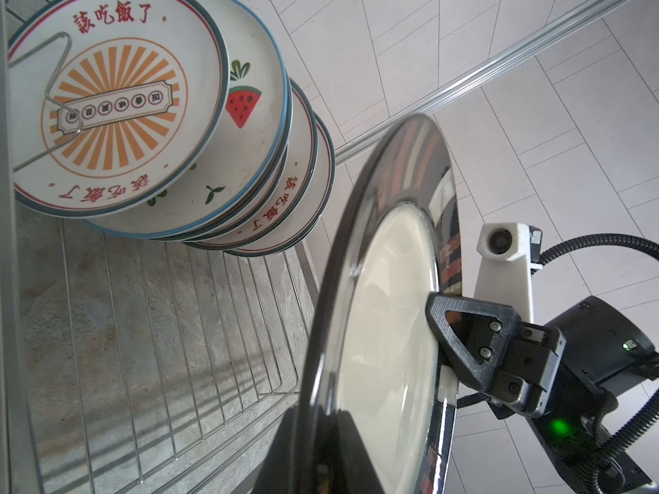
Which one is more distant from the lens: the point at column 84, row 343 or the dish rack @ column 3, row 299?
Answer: The point at column 84, row 343.
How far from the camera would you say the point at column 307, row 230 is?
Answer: 33.6 centimetres.
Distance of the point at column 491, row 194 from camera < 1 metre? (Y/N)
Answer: Y.
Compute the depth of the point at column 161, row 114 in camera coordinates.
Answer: 19.9 centimetres.
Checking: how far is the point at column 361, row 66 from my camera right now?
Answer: 62.5 centimetres.
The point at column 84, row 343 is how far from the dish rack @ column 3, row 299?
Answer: 13.2 centimetres.
